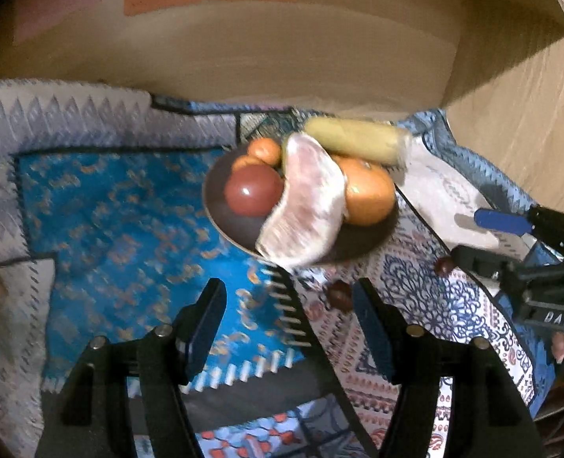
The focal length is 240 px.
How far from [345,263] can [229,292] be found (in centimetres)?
9.0

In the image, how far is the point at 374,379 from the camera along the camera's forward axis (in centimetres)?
13.3

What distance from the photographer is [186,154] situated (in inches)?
10.15

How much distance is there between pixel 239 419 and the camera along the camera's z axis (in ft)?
0.371

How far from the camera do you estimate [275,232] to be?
0.163 m

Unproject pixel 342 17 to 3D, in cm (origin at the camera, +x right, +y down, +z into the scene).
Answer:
(7.6, -27.6, 21.9)

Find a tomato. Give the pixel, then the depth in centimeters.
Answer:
[253, 191], 19.0 centimeters

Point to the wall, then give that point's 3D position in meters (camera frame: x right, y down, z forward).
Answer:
(251,57), at (-0.040, -0.211, 0.243)

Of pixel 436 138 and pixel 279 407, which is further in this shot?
pixel 436 138

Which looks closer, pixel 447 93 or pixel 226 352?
pixel 226 352

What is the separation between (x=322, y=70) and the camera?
0.279 meters

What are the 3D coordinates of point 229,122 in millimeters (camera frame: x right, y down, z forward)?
(-68, -134, 281)

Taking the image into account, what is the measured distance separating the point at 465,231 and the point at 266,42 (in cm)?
33.6

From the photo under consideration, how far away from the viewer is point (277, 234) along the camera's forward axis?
0.163m

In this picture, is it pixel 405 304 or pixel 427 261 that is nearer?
pixel 405 304

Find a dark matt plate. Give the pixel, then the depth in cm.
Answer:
(227,218), 20.7 cm

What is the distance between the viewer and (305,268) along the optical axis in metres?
0.195

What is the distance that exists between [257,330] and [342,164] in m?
0.150

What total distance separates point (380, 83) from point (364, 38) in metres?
0.086

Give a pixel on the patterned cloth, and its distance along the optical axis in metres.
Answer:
[112,211], 0.206 metres

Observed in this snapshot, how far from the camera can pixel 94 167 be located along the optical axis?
164 mm
